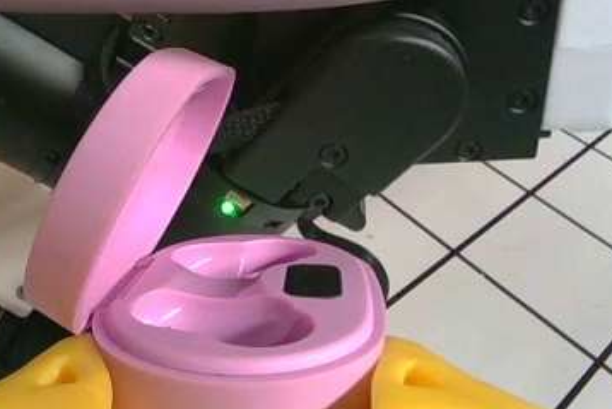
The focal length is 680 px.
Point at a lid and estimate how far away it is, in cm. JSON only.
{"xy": [132, 168], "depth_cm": 8.0}
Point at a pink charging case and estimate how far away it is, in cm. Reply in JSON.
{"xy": [223, 375], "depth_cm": 7.6}
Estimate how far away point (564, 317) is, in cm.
40.5
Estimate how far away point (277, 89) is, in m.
0.152
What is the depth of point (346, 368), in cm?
7.7
